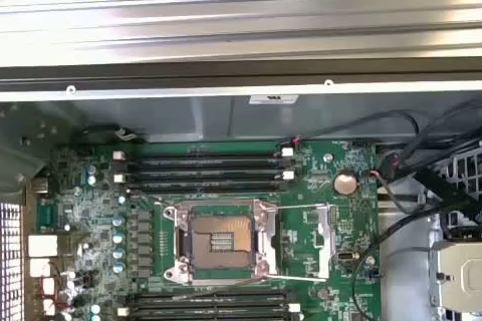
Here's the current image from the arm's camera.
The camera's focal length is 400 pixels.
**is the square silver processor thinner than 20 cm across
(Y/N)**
Y

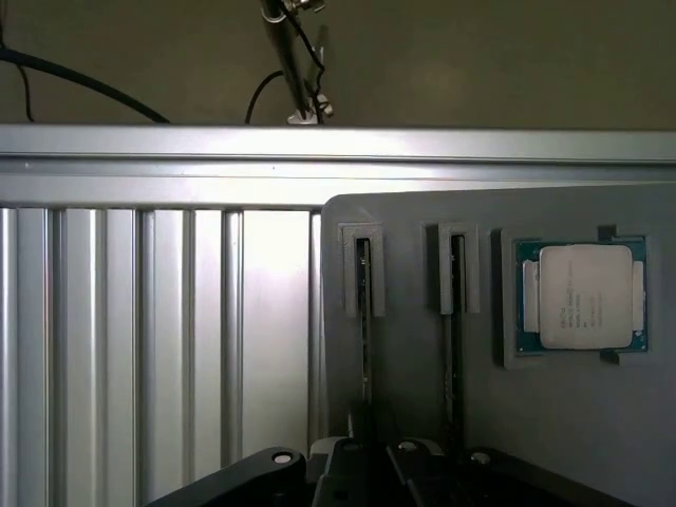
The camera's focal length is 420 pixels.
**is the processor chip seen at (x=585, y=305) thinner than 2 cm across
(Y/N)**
N

